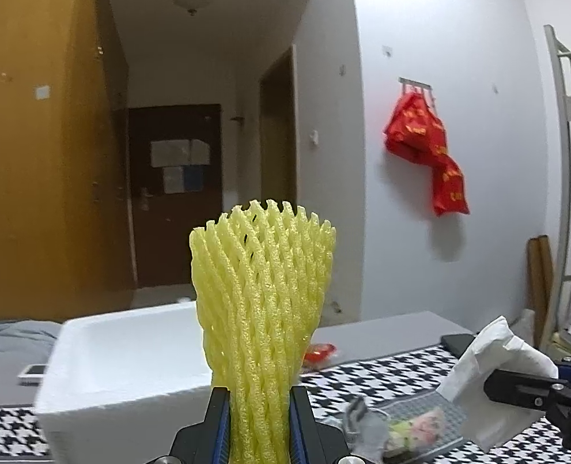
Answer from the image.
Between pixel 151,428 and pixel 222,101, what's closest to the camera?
Between pixel 151,428 and pixel 222,101, the one that comes first in depth is pixel 151,428.
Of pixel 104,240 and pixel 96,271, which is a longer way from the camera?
Measured from the camera, the farther of pixel 104,240 and pixel 96,271 is pixel 104,240.
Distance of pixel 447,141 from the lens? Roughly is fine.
From the viewpoint of this photo, pixel 447,141 is 1.7 metres away.
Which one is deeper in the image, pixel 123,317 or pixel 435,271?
Between pixel 435,271 and pixel 123,317, the one lying at greater depth is pixel 435,271.
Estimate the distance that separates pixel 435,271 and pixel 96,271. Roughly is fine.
The estimated distance from pixel 96,271 to pixel 435,271 is 1.9 metres.
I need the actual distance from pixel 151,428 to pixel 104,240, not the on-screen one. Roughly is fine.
The Euclidean distance from pixel 151,428 to pixel 104,240 measures 2.2 metres.
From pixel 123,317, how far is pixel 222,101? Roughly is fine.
The Euclidean distance from pixel 123,317 to pixel 222,101 measures 4.0 metres.
